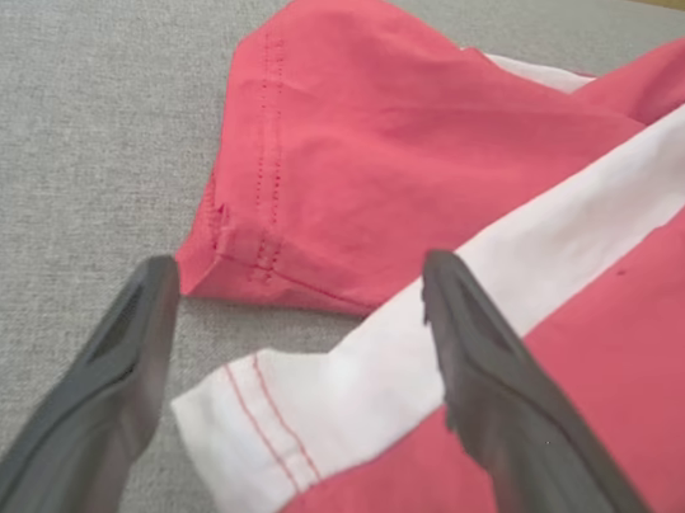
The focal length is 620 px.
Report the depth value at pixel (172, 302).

96 mm

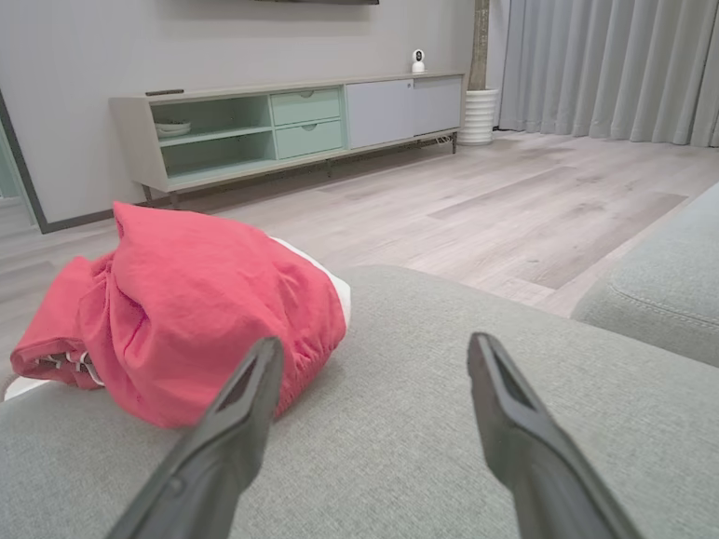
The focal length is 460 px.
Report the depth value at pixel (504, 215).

1871 mm

